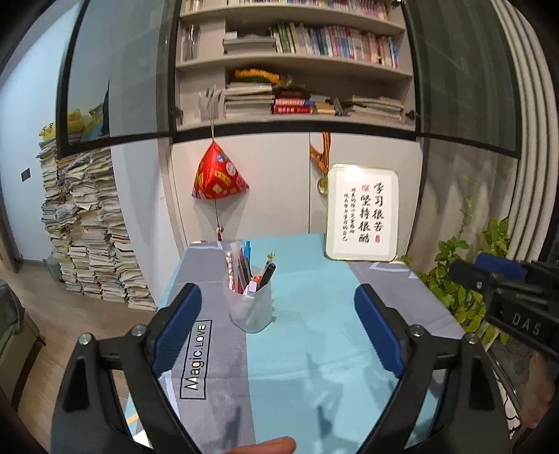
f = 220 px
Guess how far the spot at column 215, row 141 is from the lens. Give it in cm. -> 69.4 cm
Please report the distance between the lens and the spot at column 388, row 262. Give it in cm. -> 50.3 cm
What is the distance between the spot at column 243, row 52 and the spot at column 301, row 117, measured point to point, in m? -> 0.366 m
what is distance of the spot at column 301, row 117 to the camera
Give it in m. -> 0.707 m
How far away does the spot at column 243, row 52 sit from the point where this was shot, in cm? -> 61.6 cm
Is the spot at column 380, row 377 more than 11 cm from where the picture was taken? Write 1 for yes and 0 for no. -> 1
